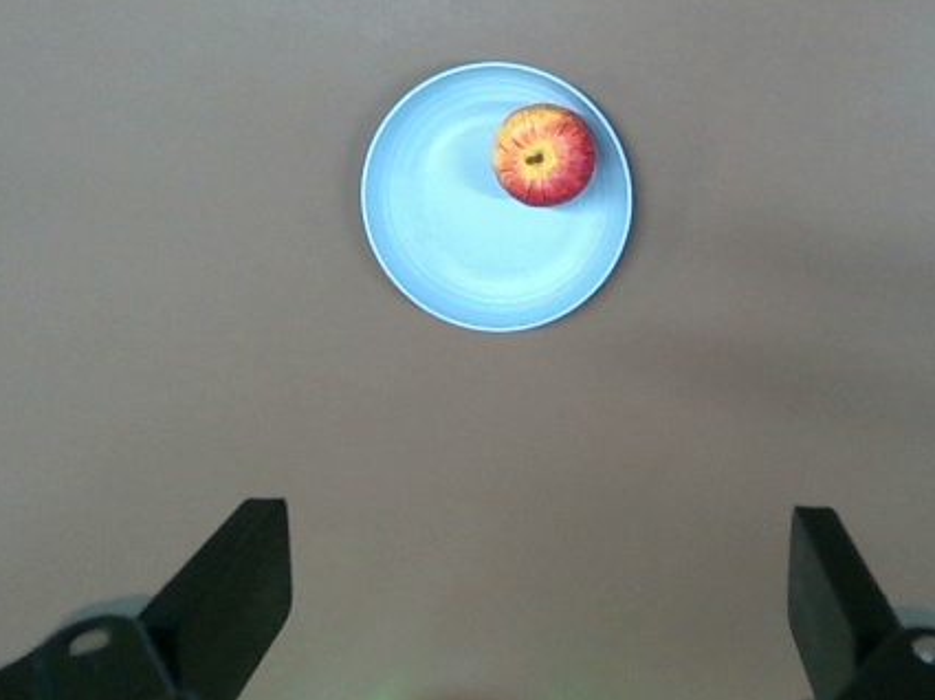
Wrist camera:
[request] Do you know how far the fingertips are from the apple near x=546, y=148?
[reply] The fingertips are 0.439 metres from the apple near x=546, y=148.
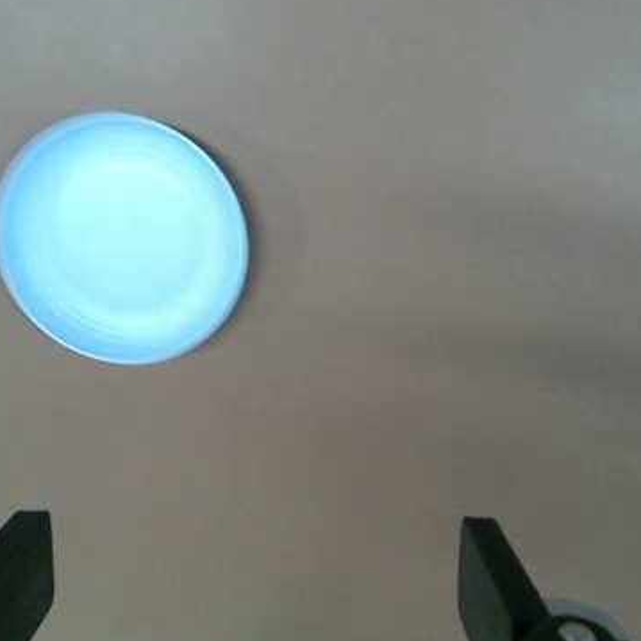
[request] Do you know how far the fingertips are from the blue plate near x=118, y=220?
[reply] The fingertips are 0.438 metres from the blue plate near x=118, y=220.
